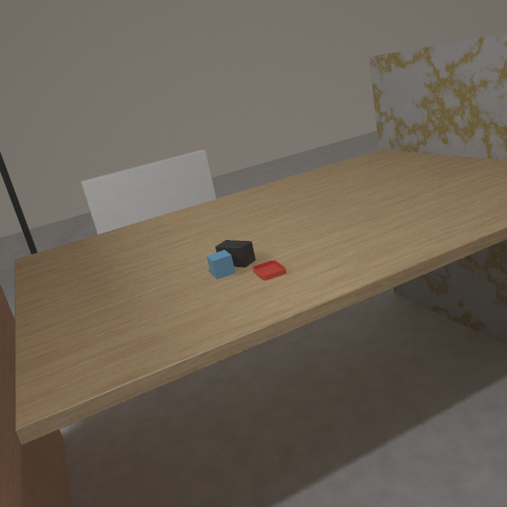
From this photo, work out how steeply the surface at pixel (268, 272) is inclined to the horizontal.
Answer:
5°
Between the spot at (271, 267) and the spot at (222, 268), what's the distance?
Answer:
11 cm
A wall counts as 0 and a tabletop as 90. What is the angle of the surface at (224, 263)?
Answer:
0°
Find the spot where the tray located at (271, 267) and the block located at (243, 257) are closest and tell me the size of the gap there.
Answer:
3 cm
